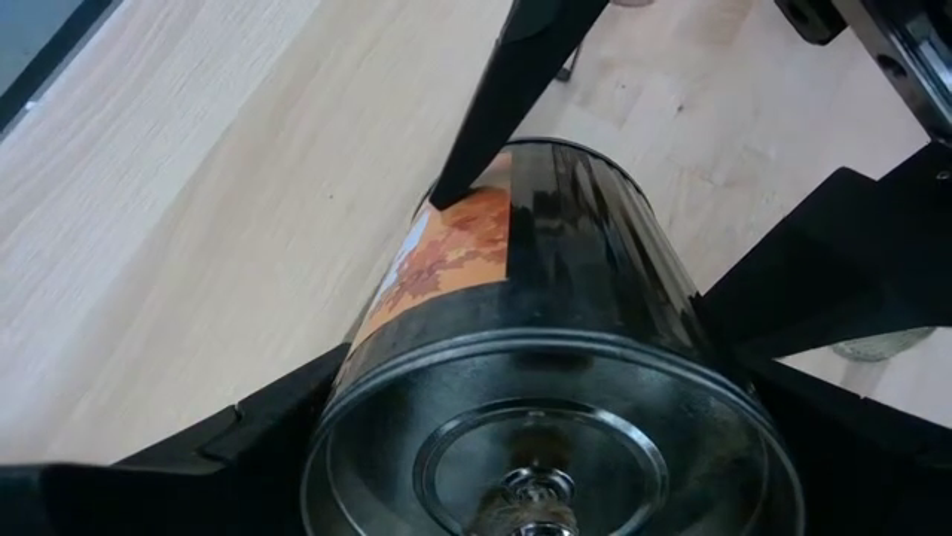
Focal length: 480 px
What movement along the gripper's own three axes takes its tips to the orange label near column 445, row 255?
To get to the orange label near column 445, row 255: 1.6 cm left, 2.9 cm up and 1.5 cm back.
